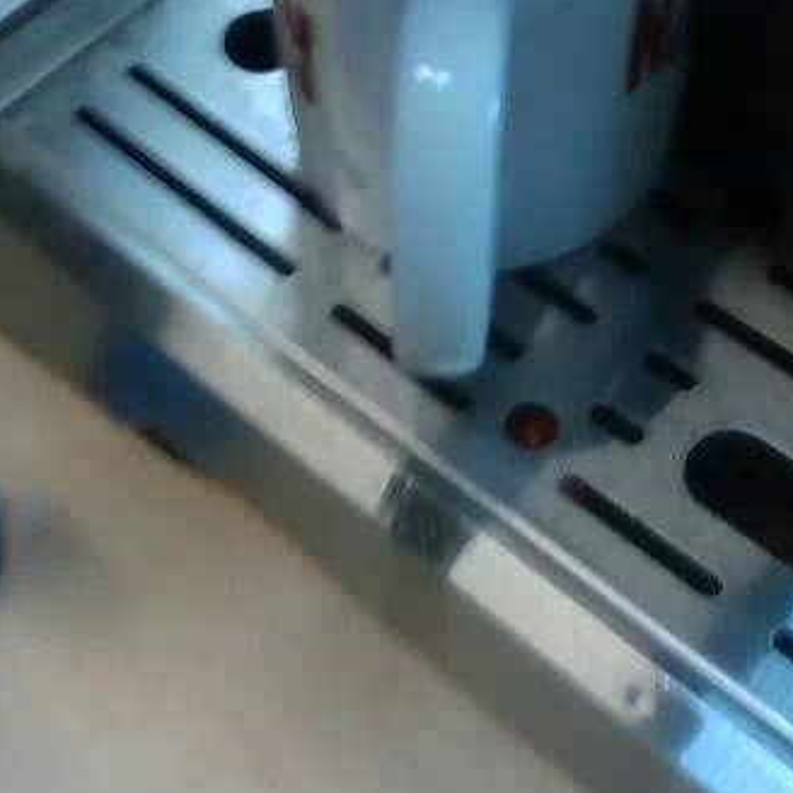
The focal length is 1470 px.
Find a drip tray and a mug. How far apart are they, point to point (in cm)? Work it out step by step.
Drip tray: at (774, 513), depth ≈ 28.6 cm
Mug: at (484, 119), depth ≈ 21.7 cm
Difference across the image ≈ 8.1 cm
Depth difference = 28.6 - 21.7 = 6.9 cm
Straight-line distance = sqrt(difference across the image^2 + depth difference^2) = sqrt(8.1^2 + 6.9^2) = 10.6 cm
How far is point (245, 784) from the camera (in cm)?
31.8
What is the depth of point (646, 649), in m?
0.269
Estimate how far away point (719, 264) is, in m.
0.304
